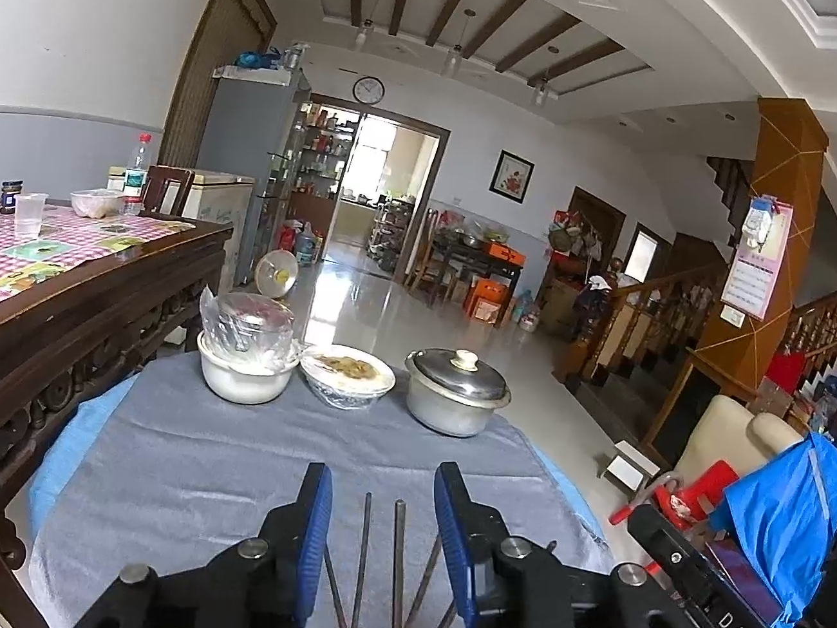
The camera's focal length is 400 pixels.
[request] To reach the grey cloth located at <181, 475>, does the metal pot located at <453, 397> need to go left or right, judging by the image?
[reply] Left.
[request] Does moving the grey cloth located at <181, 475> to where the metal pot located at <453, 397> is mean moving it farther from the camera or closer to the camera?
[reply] Farther.
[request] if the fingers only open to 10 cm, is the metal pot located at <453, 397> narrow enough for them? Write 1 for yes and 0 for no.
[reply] 0
